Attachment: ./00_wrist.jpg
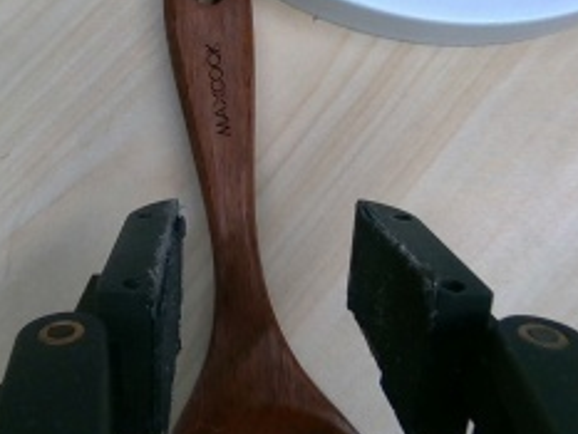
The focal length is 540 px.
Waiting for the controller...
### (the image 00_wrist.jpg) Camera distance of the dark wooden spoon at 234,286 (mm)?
I'd say 140 mm.

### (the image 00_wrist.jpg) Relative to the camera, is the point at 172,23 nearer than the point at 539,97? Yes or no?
yes

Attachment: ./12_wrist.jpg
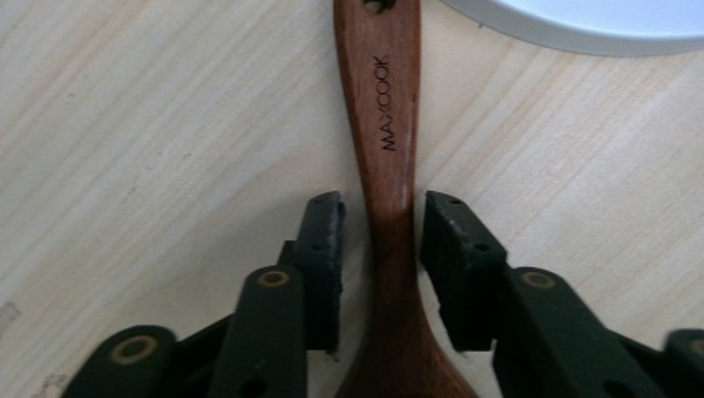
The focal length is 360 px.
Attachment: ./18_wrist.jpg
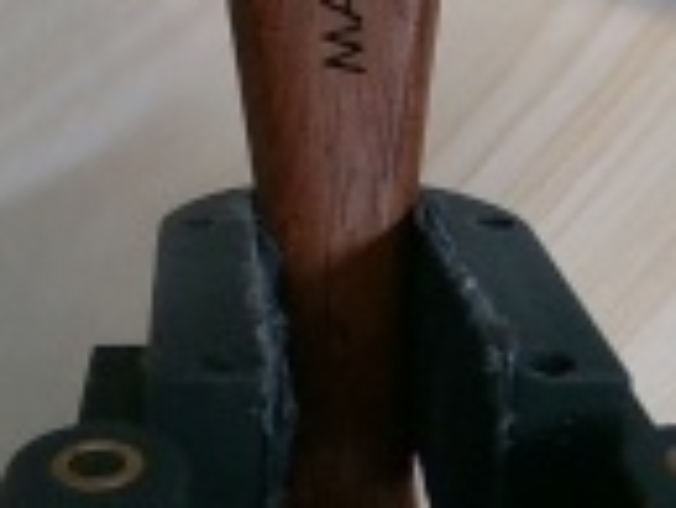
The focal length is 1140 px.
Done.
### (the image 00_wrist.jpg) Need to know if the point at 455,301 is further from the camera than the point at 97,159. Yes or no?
no

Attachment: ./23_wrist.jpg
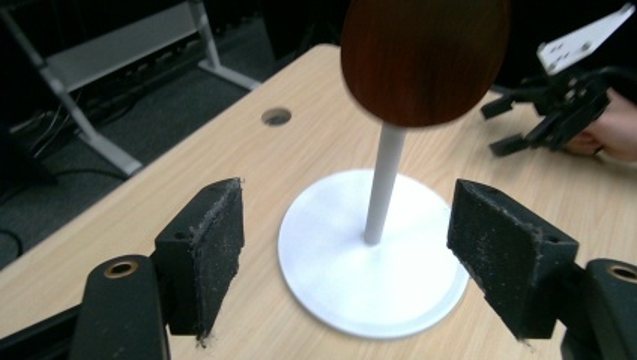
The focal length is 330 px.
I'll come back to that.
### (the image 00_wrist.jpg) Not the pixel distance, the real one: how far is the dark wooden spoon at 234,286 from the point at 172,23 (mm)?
It's about 72 mm.

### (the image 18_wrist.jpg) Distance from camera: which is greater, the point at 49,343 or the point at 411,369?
The point at 49,343 is further.

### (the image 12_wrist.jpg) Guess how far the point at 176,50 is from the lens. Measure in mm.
I'd say 108 mm.

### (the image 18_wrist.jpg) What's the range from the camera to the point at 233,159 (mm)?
It's 156 mm away.

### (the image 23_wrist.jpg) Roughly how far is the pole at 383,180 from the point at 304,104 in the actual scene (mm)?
Roughly 304 mm.

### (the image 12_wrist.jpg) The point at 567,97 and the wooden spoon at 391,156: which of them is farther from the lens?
That would be the point at 567,97.

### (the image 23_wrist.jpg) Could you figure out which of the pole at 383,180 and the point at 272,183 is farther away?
The point at 272,183 is further.

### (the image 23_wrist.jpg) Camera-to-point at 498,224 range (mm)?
The depth is 81 mm.

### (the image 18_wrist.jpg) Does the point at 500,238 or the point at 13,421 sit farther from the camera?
It would be the point at 13,421.

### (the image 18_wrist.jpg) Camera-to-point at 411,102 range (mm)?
Its depth is about 91 mm.

